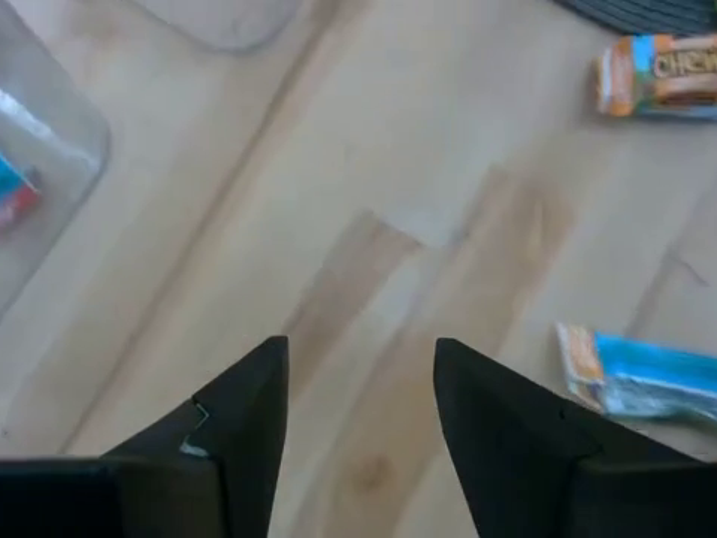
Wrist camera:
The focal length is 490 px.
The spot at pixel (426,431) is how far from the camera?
Approximately 211 millimeters.
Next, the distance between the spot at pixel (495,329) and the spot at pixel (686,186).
Approximately 110 millimeters.
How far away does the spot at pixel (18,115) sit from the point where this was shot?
Approximately 210 millimeters.
